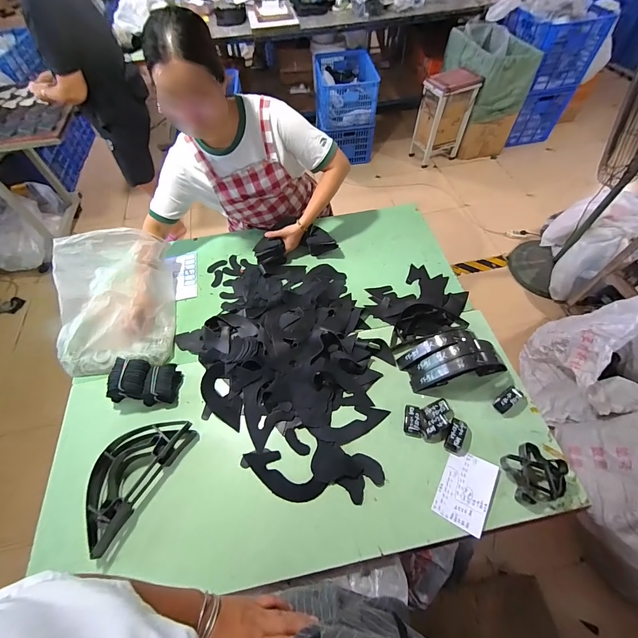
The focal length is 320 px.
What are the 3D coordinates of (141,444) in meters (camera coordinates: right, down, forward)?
(-0.410, 0.290, 0.730)

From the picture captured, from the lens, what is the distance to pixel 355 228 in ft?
3.860

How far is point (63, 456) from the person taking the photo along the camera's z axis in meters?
0.728

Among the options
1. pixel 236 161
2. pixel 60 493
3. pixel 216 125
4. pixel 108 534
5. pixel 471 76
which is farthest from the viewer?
pixel 471 76

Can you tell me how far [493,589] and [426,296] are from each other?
106.4 centimetres

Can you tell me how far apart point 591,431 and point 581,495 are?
78.7 centimetres

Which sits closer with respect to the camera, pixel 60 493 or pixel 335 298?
pixel 60 493

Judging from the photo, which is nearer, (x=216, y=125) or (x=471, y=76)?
(x=216, y=125)

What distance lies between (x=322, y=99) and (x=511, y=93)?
129.6cm

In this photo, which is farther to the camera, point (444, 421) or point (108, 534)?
point (444, 421)

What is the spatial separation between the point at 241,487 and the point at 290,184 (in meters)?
0.909

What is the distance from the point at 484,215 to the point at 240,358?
2130 mm

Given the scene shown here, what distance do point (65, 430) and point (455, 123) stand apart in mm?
2833

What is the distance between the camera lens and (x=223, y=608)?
41.3 cm

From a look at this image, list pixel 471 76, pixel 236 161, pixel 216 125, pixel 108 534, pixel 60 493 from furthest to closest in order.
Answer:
pixel 471 76
pixel 236 161
pixel 216 125
pixel 60 493
pixel 108 534

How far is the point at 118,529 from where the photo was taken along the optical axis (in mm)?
658

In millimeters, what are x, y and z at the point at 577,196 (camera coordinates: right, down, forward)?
(1747, -830, 2153)

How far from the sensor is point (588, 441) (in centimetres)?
127.4

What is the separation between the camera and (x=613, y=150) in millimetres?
1333

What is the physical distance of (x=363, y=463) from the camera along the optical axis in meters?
0.738

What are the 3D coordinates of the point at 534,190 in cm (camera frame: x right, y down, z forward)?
(156.0, -93.2, 230.2)

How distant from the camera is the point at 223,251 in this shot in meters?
1.127

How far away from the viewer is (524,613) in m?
1.062
